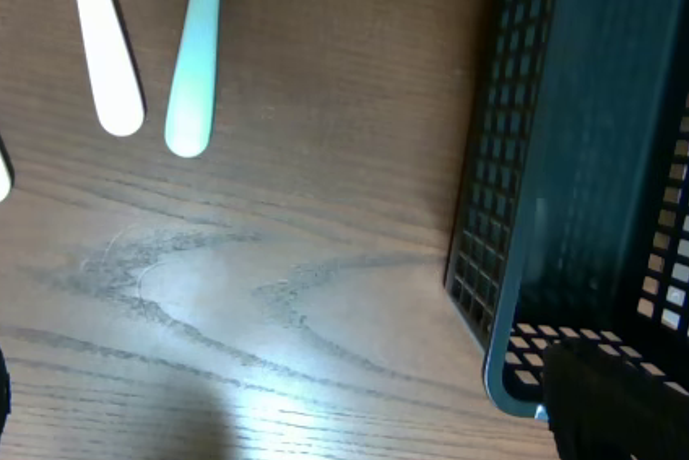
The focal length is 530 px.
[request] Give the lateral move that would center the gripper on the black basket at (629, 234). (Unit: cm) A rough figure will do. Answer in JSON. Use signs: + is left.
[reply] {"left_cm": -19}
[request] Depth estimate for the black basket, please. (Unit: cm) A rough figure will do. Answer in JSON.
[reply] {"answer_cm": 29}
